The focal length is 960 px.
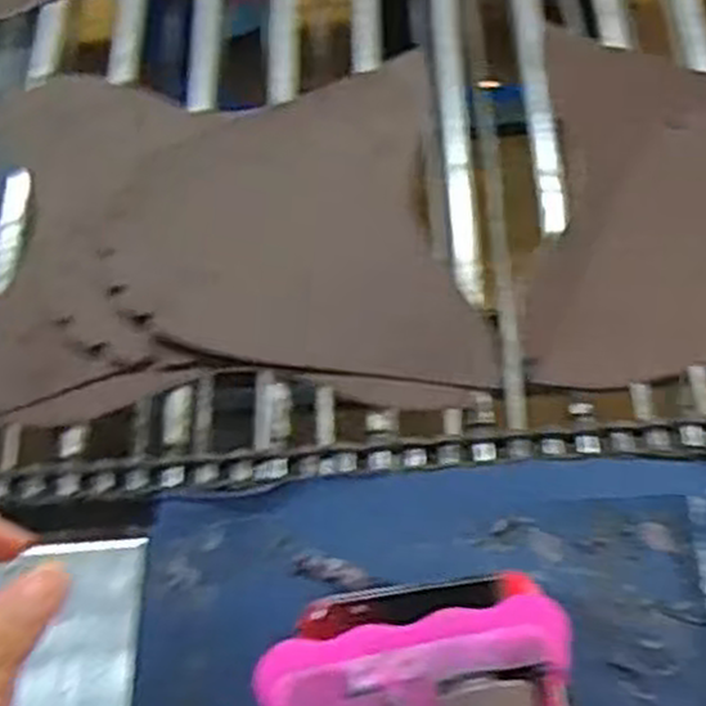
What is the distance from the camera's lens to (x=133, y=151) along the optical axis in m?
0.65

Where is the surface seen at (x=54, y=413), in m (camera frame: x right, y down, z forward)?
(-0.165, 0.034, 0.557)

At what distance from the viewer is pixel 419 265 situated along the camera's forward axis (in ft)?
2.01

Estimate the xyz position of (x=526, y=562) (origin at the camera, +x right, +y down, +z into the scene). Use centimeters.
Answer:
(8.5, 10.3, 46.2)

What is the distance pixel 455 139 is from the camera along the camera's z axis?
0.64m

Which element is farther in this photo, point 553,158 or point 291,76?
point 291,76

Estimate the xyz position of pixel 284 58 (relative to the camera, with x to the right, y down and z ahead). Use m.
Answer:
(-0.046, -0.207, 0.697)

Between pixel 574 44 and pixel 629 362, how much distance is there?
0.25m

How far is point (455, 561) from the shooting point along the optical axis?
0.47 m

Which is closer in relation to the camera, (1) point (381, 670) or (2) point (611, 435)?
(1) point (381, 670)

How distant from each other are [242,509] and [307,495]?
0.03 meters

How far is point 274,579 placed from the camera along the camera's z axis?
48.2cm

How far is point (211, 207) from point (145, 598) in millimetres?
258

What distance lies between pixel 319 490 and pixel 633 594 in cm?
16.9

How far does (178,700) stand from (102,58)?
1.504 feet

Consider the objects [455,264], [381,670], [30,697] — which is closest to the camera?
[381,670]

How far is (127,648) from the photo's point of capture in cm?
47.4

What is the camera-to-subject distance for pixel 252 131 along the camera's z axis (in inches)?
25.63

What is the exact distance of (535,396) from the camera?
526 millimetres

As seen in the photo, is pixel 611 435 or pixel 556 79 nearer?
pixel 611 435

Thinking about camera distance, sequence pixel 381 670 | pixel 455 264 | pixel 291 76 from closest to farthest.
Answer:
pixel 381 670, pixel 455 264, pixel 291 76

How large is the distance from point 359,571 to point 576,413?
0.15m

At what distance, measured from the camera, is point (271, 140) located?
2.131ft
